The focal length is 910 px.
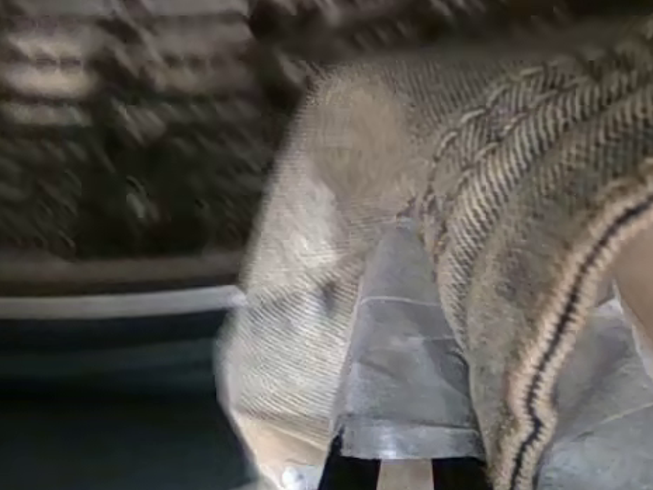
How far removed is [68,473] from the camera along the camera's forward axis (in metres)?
0.26

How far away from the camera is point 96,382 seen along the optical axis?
0.880ft

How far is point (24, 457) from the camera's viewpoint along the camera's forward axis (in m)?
0.25

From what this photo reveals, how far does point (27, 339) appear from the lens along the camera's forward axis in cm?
26.9

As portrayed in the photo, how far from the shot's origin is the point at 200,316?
280 millimetres

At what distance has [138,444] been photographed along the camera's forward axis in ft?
0.87

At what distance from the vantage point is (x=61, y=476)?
25.5 cm

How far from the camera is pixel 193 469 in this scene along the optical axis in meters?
0.27
